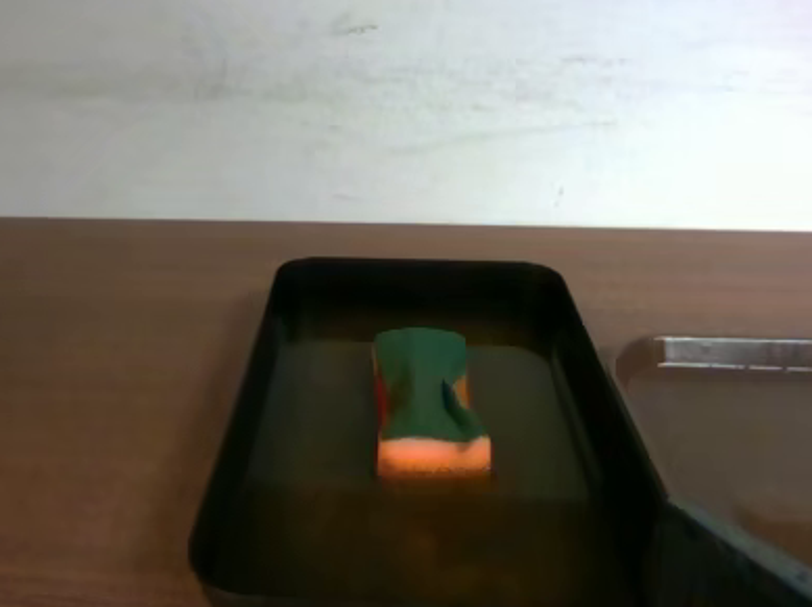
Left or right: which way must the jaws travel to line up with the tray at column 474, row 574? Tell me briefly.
My answer: right.
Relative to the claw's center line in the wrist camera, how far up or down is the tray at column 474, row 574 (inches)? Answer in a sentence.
Offset is 6.3 in down.
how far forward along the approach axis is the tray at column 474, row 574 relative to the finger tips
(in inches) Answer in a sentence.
It's 5.4 in.
